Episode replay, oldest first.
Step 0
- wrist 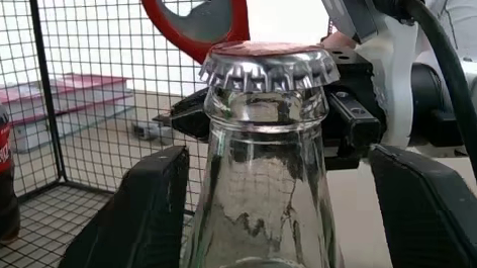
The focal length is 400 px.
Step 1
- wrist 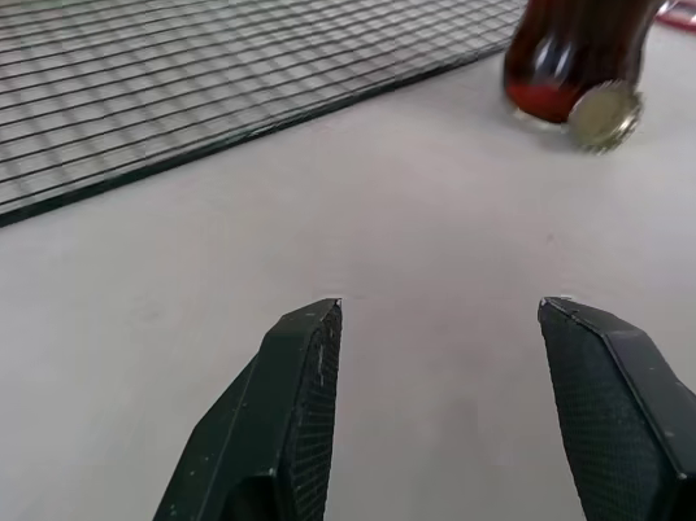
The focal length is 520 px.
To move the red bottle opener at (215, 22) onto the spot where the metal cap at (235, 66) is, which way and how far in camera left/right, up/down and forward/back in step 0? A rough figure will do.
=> 1cm to the right, then 3cm down, then 9cm back
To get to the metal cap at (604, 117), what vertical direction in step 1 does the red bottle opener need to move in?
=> down
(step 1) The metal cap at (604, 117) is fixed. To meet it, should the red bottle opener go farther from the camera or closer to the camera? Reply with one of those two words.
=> closer
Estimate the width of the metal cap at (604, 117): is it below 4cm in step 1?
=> yes
